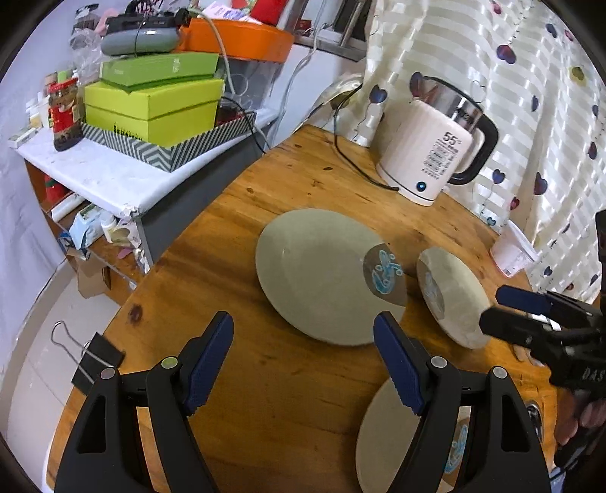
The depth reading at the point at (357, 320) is 18.8 centimeters.
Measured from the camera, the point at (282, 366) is 15.6 centimeters away.
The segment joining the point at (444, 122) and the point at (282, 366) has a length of 41.9 centimeters.
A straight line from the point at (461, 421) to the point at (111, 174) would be 50.5 centimeters long.
